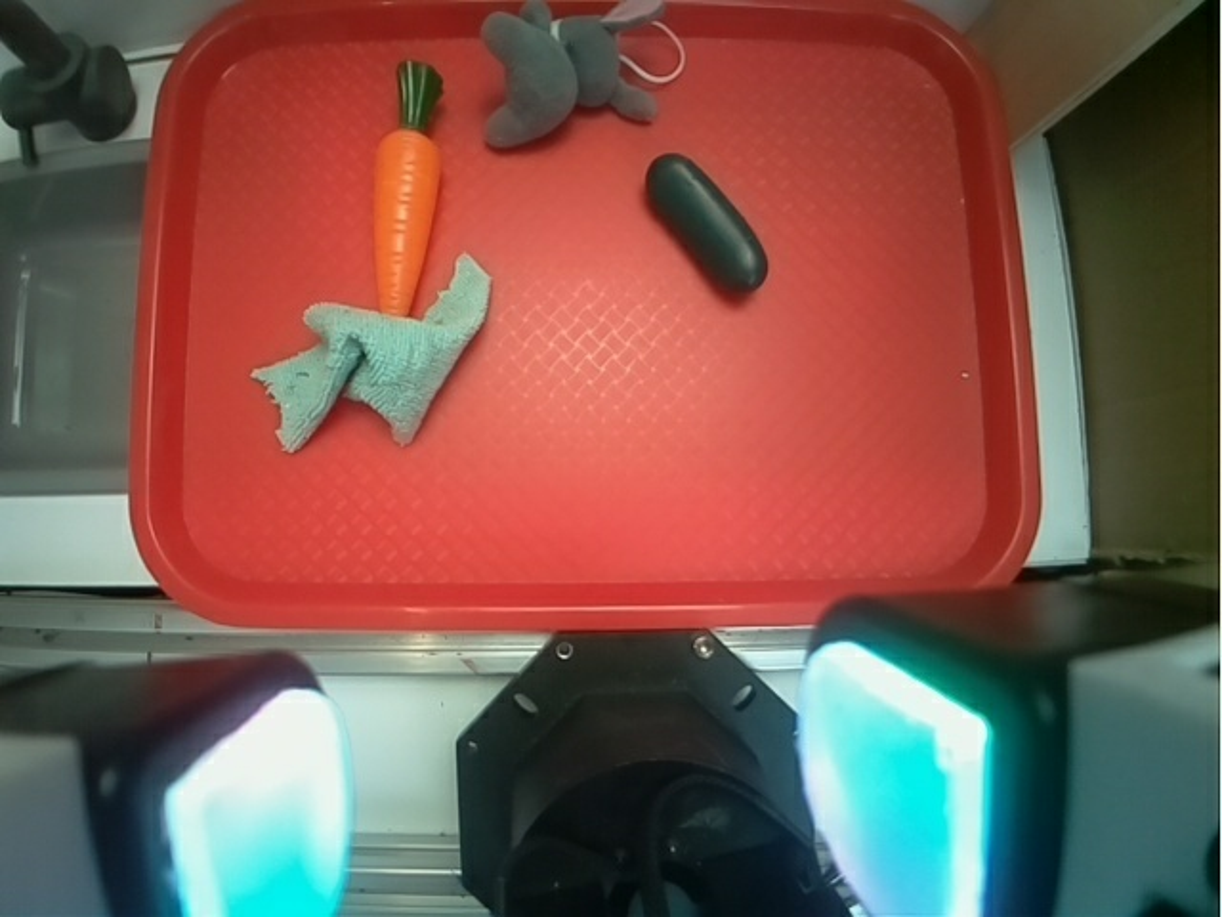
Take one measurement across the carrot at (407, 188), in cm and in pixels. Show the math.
True span ≈ 2.8 cm
Edges: (375, 187), (438, 190)
Span in the image = √((438 − 375)² + (190 − 187)²) = 63 px
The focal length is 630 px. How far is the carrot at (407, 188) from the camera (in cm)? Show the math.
Depth = focal length × true span / span in the image = 630 × 2.8 / 63 = 28.0 cm
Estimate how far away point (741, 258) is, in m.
0.276
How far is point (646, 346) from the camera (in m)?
0.293
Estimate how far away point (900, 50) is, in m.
0.305
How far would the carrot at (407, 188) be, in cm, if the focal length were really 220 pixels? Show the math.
Depth = focal length × true span / span in the image = 220 × 2.8 / 63 = 9.8 cm
